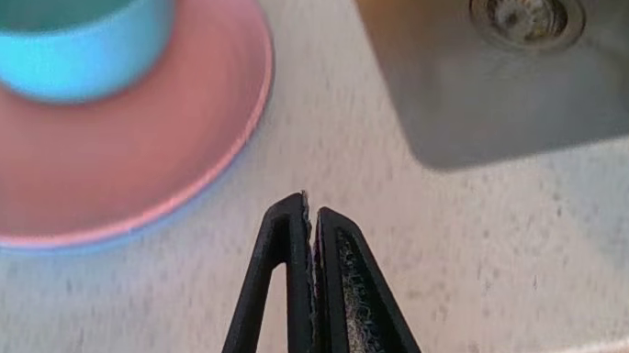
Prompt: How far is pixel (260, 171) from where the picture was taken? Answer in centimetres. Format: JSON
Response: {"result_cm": 28.9}

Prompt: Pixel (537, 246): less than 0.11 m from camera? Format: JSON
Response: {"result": false}

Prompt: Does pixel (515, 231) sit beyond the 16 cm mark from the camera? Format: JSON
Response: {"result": true}

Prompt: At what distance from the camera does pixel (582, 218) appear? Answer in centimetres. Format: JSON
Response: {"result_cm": 28.5}

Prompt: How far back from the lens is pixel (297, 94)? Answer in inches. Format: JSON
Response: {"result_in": 12.3}

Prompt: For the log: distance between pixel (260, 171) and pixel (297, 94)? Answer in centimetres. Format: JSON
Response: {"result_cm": 4.9}

